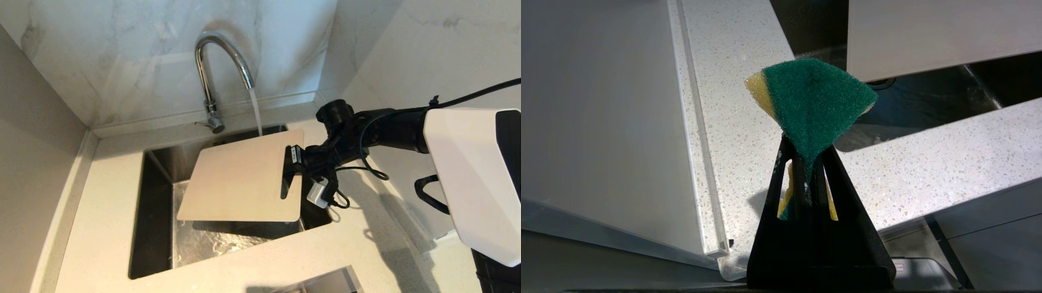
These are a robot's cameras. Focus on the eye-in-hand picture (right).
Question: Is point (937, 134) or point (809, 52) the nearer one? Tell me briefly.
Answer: Of the two, point (937, 134) and point (809, 52), the one nearest the camera is point (937, 134).

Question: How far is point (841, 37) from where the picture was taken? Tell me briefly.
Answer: In this image, the depth of point (841, 37) is roughly 697 mm.

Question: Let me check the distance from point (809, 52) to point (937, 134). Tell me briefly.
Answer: Point (809, 52) and point (937, 134) sit about 458 mm from each other.

